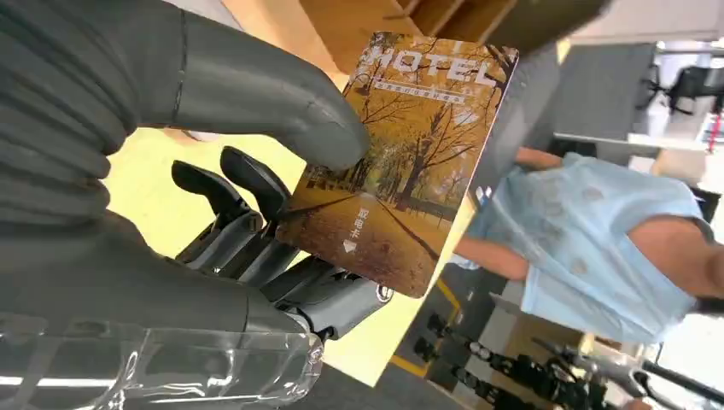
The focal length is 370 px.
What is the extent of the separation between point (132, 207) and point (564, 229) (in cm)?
83.9

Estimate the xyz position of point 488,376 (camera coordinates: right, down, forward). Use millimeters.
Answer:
(733, 979, 2134)

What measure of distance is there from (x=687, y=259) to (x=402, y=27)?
75.8cm

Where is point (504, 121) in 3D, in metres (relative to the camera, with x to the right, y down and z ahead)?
(0.243, -0.148, 0.633)

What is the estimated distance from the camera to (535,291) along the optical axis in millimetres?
867

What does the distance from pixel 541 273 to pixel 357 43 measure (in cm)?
73.5

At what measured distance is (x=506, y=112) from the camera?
0.627 metres

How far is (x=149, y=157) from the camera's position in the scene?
265mm

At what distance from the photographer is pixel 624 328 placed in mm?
785

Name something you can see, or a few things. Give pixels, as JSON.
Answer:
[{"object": "card", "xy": [401, 157]}]

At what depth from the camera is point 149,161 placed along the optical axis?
0.872 feet

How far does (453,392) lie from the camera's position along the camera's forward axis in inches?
89.25

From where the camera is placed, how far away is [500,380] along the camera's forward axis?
2051mm

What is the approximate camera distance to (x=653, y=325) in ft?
2.436

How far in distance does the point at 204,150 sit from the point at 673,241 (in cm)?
86.3
